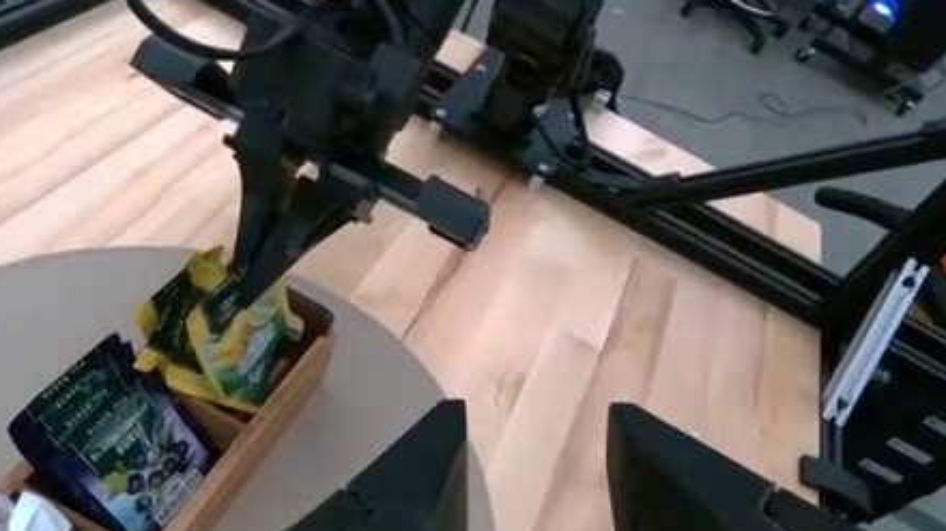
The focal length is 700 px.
**Question:** After a quarter turn to the left, which edge would the wooden tray located at (244, 439) be closer to, the bottom or top?
**Answer:** bottom

**Question:** For a person standing where the camera is and facing the same way, which hand, right or left, is nearer to the yellow packet located at (239, 334)?
**Answer:** left

